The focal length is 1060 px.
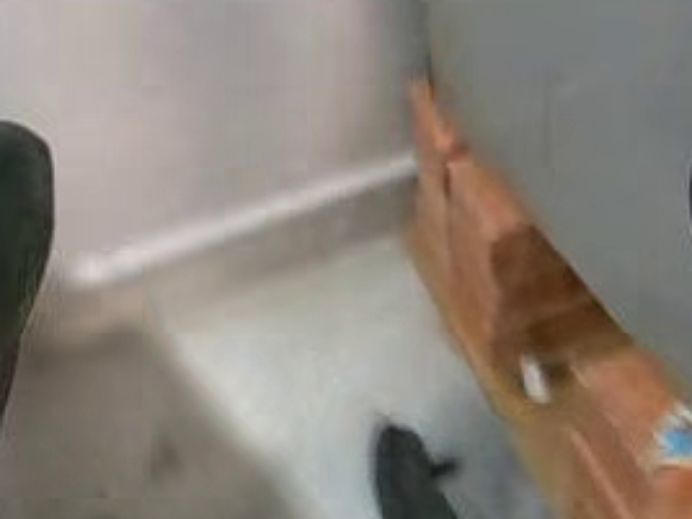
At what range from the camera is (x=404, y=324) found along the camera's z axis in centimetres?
96.2

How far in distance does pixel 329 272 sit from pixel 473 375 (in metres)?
0.166

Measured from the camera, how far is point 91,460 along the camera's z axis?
908 millimetres

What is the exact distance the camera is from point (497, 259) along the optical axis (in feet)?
2.714

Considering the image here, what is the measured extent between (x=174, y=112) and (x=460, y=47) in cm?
23.7

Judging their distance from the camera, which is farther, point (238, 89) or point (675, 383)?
point (238, 89)

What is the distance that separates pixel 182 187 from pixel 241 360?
0.164 m

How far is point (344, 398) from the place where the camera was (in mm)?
924

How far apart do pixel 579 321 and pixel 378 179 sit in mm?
244

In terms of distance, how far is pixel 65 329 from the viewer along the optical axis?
0.961 meters

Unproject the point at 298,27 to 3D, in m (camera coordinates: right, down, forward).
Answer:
(-0.038, -0.187, 0.833)

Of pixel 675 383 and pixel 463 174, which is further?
pixel 463 174

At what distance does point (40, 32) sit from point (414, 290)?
0.414 metres

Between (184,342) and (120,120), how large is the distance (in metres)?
0.227

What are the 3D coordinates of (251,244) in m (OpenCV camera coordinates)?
(-0.086, -0.016, 0.965)

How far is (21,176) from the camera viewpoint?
0.093 meters

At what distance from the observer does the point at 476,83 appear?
0.799m

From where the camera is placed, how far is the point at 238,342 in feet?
3.149

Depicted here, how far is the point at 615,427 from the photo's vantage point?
27.75 inches

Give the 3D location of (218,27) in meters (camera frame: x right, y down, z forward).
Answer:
(-0.100, -0.182, 0.809)
